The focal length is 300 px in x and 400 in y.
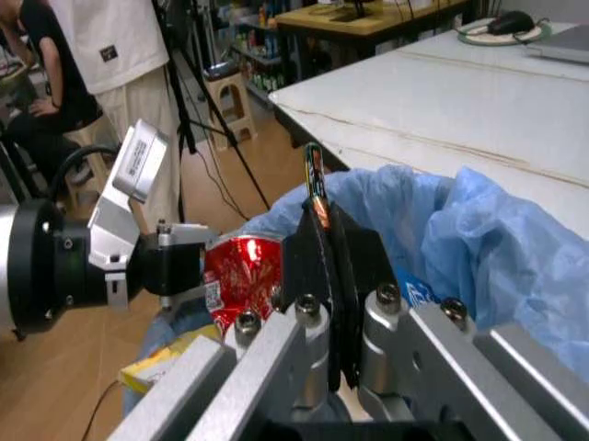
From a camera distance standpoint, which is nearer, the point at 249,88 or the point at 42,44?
the point at 42,44

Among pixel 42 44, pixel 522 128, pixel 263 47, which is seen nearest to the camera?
pixel 522 128

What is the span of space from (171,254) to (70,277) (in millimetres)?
87

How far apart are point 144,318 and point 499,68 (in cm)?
148.1

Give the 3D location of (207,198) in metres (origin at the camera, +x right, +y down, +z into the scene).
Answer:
(-0.586, -0.117, 2.106)

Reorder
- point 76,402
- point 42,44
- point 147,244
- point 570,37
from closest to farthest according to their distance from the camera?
point 147,244, point 570,37, point 76,402, point 42,44

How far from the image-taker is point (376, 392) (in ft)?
0.312

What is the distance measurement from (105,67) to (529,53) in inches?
48.02

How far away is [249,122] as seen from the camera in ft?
8.663

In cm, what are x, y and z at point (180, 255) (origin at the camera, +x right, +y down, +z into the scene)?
(-11.1, 2.6, 30.1)

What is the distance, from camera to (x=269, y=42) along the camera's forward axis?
286.1 centimetres

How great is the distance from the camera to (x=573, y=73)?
570 millimetres

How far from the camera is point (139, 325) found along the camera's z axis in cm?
136.5

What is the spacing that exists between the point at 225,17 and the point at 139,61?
3545mm

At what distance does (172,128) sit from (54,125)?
1498mm

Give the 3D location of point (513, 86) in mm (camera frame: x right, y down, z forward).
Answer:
(433, -195, 573)

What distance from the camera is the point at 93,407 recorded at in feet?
3.672

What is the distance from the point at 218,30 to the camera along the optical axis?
14.493 ft

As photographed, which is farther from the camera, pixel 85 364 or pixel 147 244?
pixel 85 364

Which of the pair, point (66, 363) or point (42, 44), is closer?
point (66, 363)

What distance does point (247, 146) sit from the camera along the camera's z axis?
2586 mm

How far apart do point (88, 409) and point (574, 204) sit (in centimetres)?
144.7

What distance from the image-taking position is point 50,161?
211.9 centimetres
